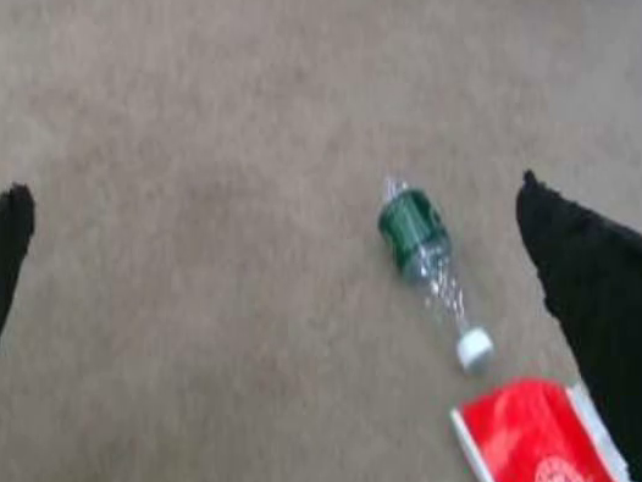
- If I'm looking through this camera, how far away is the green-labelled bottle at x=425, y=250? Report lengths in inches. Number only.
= 24.9
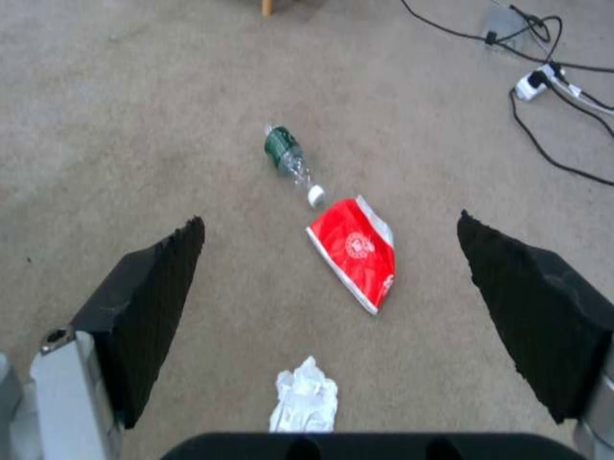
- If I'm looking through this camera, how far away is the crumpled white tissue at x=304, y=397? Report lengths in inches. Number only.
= 16.0
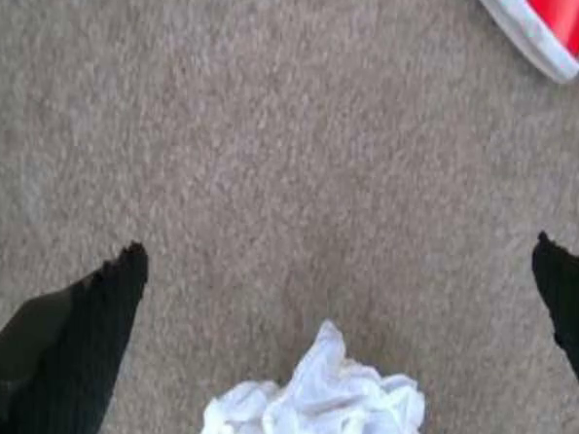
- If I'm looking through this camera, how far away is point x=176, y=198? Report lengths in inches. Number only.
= 7.5
